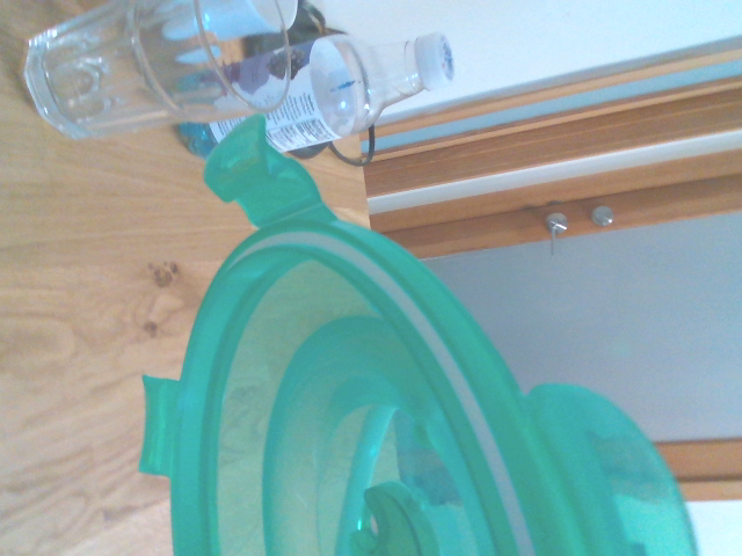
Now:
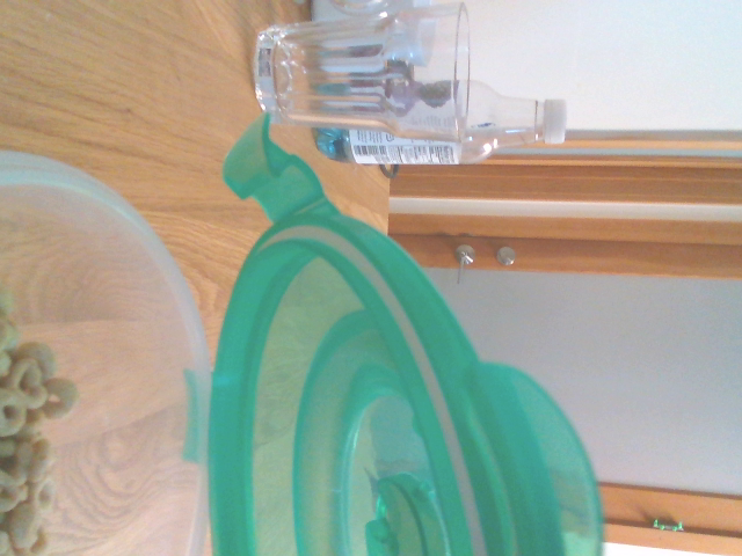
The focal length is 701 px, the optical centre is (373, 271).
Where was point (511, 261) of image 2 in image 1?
[610, 220]
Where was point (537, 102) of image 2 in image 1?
[407, 43]
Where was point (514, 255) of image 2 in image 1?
[611, 213]
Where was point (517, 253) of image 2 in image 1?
[614, 210]
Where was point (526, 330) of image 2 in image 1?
[641, 293]
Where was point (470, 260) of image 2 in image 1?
[562, 227]
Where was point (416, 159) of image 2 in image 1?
[294, 141]
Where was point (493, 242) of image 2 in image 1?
[585, 204]
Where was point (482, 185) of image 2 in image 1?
[555, 147]
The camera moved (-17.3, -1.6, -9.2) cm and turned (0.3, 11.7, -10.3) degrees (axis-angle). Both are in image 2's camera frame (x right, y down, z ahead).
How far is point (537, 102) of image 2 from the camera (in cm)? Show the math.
Match in image 1: (407, 43)
Lens distortion: small
Corrected for the turn = (407, 43) rotated by (-0.3, -11.7, 10.3) degrees = (304, 43)
Parallax in x = 304 − 537 = -233 px
Pixels from centre = 304 − 373 = -69 px
Depth = (focal length × move right − pixels from centre × move ahead) ÷ parallax = (701 × (-17.3) − (-69) × (-9.2)) ÷ (-233) = (-12127.3 − 634.8) ÷ (-233) = -12762.1 ÷ (-233) = 54.8 cm
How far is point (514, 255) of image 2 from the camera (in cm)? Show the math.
Match in image 1: (611, 213)
Lens distortion: small
Corrected for the turn = (611, 213) rotated by (-0.3, -11.7, 10.3) degrees = (466, 248)
Parallax in x = 466 − 514 = -48 px
Pixels from centre = 466 − 373 = 93 px
Depth = (focal length × move right − pixels from centre × move ahead) ÷ parallax = (701 × (-17.3) − 93 × (-9.2)) ÷ (-48) = (-12127.3 − (-855.6)) ÷ (-48) = -11271.7 ÷ (-48) = 234.8 cm
